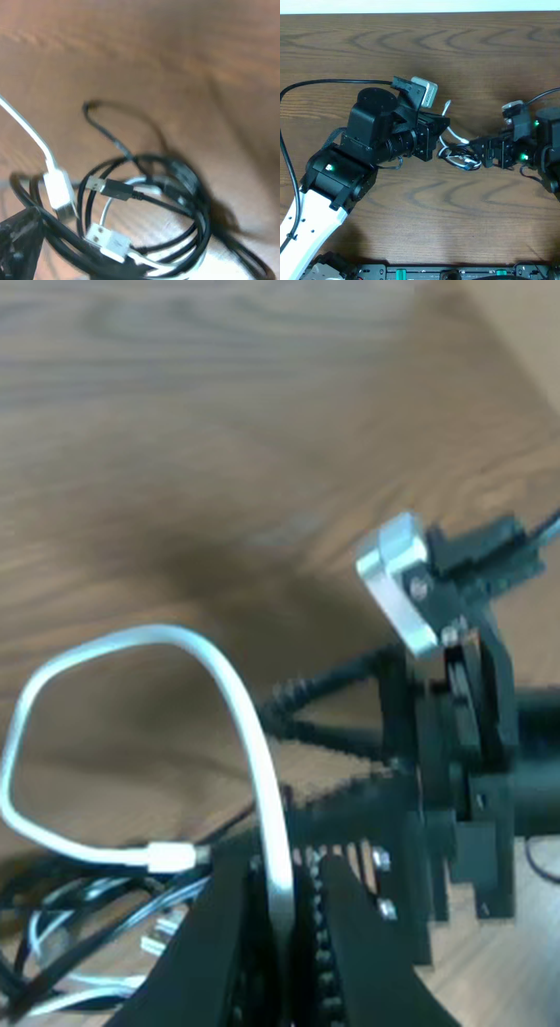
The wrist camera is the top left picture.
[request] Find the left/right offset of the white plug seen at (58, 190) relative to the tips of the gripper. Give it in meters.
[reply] Left: 0.044 m
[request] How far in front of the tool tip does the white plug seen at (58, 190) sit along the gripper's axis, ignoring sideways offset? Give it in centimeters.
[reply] 2.0 cm
